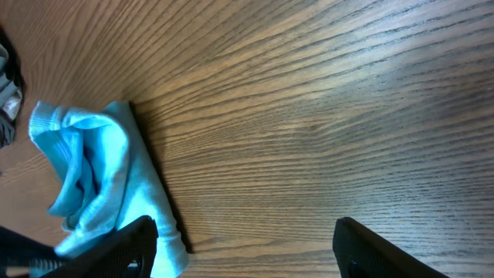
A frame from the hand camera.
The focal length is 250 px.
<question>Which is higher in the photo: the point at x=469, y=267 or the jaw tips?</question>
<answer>The jaw tips are higher in the photo.</answer>
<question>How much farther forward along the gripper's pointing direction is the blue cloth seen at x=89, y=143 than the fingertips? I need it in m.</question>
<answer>0.162 meters along the approach axis.</answer>
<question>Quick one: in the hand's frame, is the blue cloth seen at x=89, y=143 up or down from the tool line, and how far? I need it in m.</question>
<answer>Shift 0.042 meters down.</answer>
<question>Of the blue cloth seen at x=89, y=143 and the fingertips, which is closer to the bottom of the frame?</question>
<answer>The fingertips are nearer the bottom of the frame than the blue cloth seen at x=89, y=143.</answer>
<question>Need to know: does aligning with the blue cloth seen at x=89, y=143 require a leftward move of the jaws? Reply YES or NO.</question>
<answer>YES</answer>
